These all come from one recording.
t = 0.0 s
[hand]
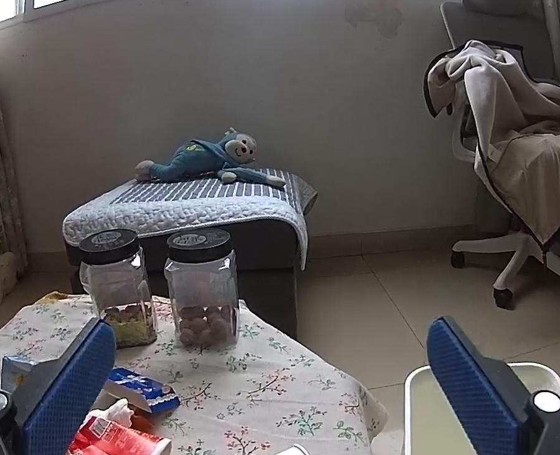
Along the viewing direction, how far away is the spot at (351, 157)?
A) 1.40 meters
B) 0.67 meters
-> A)
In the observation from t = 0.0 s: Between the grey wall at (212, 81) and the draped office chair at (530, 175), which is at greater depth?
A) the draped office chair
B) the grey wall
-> B)
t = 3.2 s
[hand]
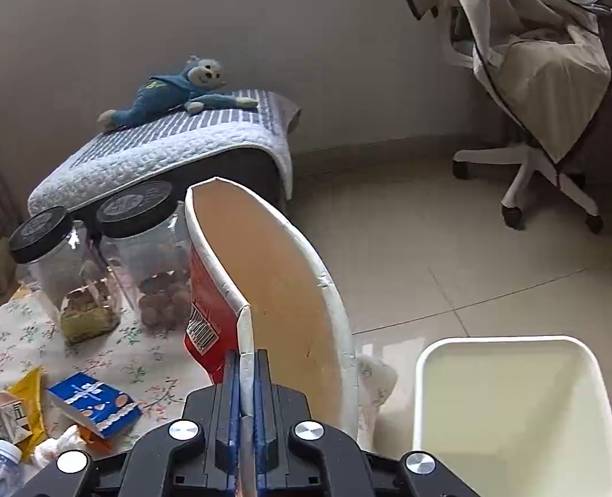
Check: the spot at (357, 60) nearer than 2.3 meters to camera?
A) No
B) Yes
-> B)
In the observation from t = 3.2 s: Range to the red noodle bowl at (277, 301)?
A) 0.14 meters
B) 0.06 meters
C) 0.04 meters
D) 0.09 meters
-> A)
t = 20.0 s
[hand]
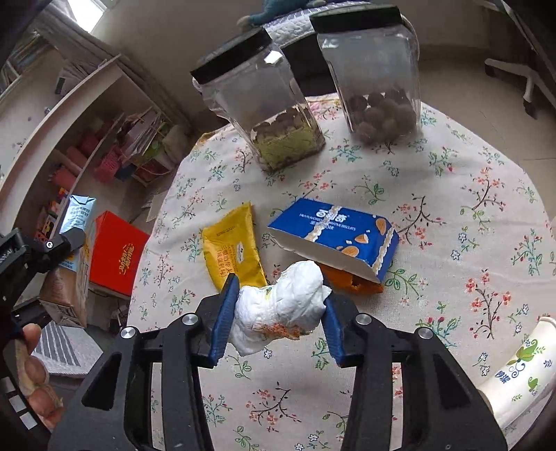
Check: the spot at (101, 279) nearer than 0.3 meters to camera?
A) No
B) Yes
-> A)
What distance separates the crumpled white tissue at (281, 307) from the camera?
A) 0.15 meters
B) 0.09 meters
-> B)
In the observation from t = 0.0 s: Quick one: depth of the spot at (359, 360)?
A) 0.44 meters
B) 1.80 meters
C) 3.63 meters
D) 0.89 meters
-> D)
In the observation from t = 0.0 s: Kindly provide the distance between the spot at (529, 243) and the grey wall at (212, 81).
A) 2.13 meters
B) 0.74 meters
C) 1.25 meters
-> C)
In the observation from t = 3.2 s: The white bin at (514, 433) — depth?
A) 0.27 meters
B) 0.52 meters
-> A)
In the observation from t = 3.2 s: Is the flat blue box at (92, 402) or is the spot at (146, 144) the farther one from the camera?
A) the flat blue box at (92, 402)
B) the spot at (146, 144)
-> B)
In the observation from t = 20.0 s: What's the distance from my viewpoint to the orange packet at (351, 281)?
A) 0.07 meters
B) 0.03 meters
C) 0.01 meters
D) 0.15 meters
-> D)
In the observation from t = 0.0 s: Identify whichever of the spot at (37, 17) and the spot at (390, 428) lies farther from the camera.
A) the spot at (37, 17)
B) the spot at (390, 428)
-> A)
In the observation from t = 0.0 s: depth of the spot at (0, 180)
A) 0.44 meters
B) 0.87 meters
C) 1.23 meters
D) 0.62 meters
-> C)
